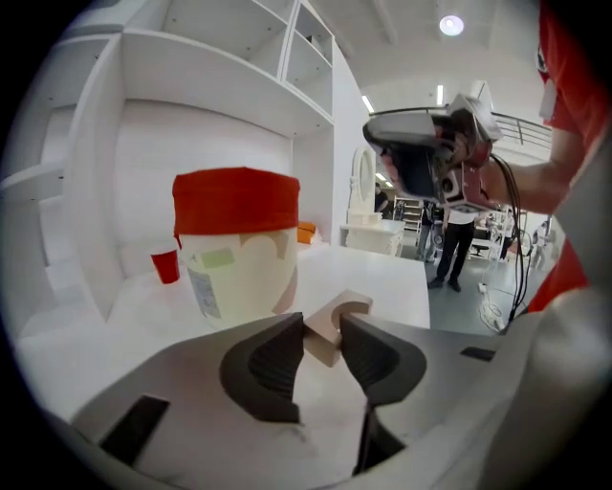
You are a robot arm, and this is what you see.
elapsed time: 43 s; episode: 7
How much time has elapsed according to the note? The elapsed time is 43 seconds.
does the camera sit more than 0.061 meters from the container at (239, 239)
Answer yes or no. Yes.
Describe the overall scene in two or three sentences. A gripper with dark fingers is at a small light-coloured block on a white desk with shelving, near a pale container topped with red-orange material and a small red cup. On the right, a person in red holds up a handheld device with cables. Behind them is a bright indoor space with white furniture and other people standing in the background.
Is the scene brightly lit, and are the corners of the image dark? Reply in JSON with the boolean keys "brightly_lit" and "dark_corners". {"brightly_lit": true, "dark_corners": true}
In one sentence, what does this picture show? It shows a wide-angle view from a gripper at a small block on a white desk, with a person in red holding a device nearby.
